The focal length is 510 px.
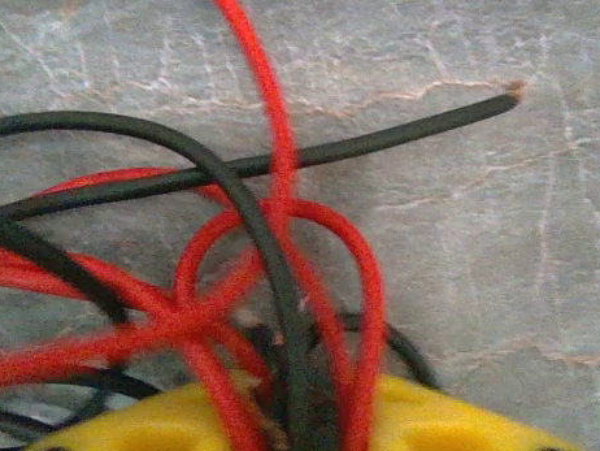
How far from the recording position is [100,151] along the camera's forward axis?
0.304 feet

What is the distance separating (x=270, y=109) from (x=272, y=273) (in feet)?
0.117

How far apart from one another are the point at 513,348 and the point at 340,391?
37 millimetres

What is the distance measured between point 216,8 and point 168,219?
1.56 inches

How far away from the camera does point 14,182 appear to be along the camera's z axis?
0.093 metres

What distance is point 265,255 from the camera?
0.069m

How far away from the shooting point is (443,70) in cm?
9.3

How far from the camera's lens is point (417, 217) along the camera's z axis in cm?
9.5

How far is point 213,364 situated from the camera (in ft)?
0.240

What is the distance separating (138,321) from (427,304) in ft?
0.178

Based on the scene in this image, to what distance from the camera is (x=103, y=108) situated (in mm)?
92

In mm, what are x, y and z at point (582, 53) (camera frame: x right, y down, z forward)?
(53, -32, 94)

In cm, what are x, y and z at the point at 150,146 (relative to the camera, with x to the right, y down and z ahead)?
(-2.8, -1.5, 9.3)

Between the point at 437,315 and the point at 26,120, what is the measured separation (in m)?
0.083

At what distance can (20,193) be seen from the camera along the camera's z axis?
0.093 meters

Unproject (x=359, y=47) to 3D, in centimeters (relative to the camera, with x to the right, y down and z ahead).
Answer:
(1.1, -3.3, 9.2)

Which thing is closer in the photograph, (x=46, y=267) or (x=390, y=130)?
(x=46, y=267)

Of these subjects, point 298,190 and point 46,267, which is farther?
point 298,190

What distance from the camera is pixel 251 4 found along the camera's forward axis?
91mm

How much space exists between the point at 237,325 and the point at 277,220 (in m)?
0.023
